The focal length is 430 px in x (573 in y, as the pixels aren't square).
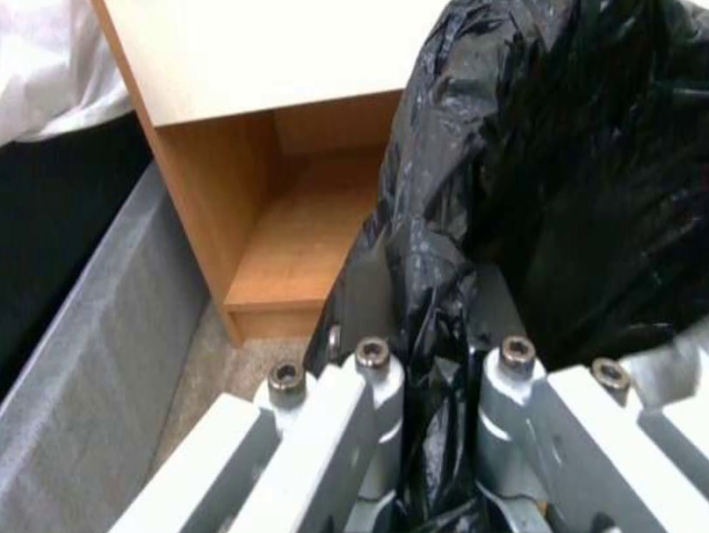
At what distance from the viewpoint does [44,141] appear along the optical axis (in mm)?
450

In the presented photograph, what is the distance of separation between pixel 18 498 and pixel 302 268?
34.7 centimetres

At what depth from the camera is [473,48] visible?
13.6cm

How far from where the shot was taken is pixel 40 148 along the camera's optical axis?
447mm

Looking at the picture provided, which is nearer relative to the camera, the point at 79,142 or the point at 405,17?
the point at 405,17

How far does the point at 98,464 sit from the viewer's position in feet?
1.48

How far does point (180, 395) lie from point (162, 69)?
324mm

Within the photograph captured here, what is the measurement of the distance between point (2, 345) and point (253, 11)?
0.33 m

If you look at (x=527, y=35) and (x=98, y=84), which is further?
(x=98, y=84)

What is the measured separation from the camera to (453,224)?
0.381ft

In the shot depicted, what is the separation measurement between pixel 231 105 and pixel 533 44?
0.36m

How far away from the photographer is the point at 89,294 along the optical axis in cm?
48.7

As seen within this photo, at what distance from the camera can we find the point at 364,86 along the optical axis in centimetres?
40.7

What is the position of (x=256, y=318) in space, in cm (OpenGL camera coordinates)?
(-13.9, -5.6, -61.4)

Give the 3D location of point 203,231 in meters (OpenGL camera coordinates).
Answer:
(-0.194, 0.033, -0.558)

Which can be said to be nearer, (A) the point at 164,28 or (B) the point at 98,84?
(A) the point at 164,28

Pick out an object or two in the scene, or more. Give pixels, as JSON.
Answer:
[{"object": "trash bin", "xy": [625, 159]}]

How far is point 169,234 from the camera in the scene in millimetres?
600
